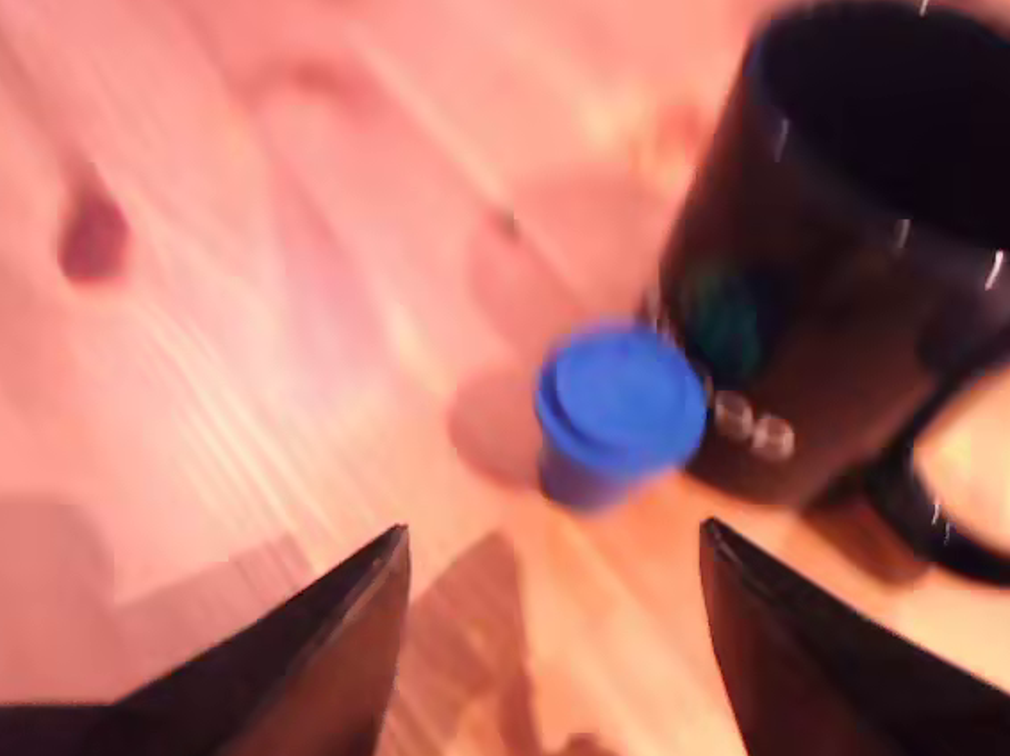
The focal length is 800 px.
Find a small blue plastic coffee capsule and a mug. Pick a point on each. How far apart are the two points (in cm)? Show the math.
Small blue plastic coffee capsule: pixel (618, 402), depth ≈ 16.3 cm
Mug: pixel (873, 259), depth ≈ 14.2 cm
Difference across the image ≈ 5.0 cm
Depth difference = 16.3 - 14.2 = 2.1 cm
Total distance = √(difference across the image² + depth difference²) = √(5.0² + 2.1²) = 5.4 cm
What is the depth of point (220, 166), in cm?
24.3
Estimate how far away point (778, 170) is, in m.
0.146
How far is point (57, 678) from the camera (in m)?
0.163
